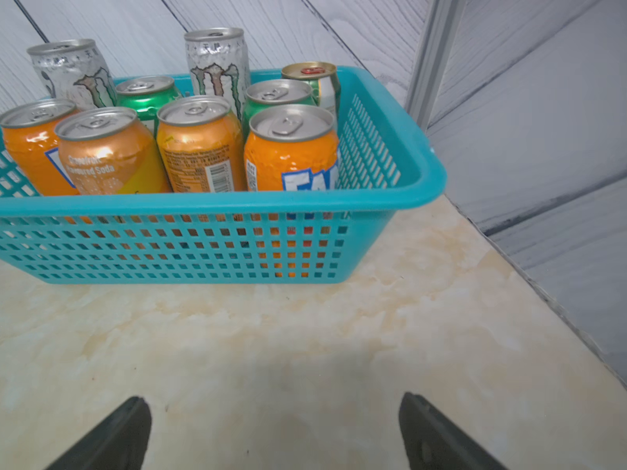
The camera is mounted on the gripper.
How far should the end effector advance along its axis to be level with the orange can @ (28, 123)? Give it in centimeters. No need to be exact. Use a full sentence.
The axial distance from the jaws to the orange can @ (28, 123) is 15 cm.
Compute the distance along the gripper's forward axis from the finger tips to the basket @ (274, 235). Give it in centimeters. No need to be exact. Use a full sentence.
Ignoring sideways offset, the basket @ (274, 235) is ahead of the fingertips along the gripper's pointing direction by 10 cm.
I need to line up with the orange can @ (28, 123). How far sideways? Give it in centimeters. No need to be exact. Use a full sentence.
The off-center distance of the orange can @ (28, 123) from the gripper centerline is 19 cm to the left.
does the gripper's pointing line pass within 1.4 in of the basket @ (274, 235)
Yes.
